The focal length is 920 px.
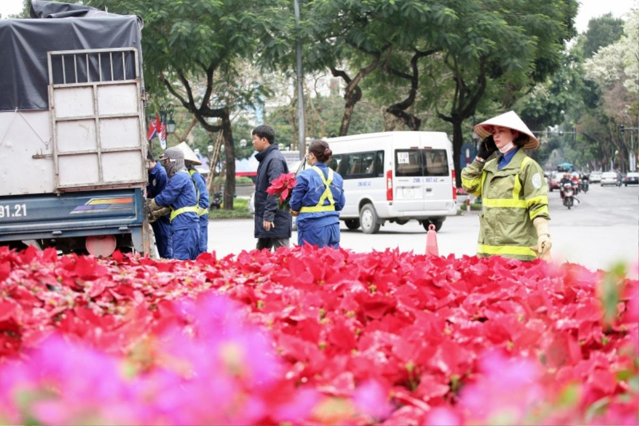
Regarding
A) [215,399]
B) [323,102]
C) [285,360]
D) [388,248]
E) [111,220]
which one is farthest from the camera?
[323,102]

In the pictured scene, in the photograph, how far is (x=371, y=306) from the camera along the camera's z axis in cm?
319

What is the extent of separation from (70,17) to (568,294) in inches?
325

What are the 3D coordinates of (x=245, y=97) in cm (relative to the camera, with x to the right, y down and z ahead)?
(-286, -446, 3553)

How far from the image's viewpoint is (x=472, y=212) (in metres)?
33.5

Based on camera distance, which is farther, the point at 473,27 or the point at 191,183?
the point at 473,27

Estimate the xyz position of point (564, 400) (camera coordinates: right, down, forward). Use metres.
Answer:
(0.45, 0.34, 1.69)

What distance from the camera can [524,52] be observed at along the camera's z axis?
28.6m

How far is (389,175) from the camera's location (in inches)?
845

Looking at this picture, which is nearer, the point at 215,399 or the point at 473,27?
the point at 215,399

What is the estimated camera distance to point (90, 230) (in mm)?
9961

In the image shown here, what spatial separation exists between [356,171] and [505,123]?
54.9 feet

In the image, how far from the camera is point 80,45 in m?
10.2

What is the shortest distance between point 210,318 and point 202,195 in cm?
847

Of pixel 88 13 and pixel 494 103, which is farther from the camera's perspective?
pixel 494 103

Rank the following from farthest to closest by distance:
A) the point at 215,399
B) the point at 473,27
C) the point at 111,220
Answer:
the point at 473,27 > the point at 111,220 > the point at 215,399

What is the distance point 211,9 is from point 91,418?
86.9 feet

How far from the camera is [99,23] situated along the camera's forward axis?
1031 centimetres

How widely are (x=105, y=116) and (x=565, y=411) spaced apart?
8.61 m

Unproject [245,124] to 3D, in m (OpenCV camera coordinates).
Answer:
(-4.70, -5.62, 58.91)

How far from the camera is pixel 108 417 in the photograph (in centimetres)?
172

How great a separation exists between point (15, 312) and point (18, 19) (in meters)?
8.03

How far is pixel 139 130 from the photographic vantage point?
392 inches
